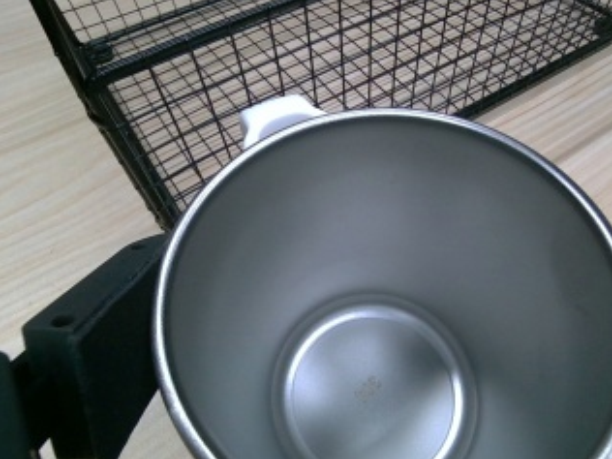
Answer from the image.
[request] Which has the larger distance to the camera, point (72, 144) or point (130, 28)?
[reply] Point (130, 28)
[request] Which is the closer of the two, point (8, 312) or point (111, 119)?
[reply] Point (111, 119)
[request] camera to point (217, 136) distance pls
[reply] 9.6 inches
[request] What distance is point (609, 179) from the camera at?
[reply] 8.0 inches
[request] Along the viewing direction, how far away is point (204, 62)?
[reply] 11.2 inches
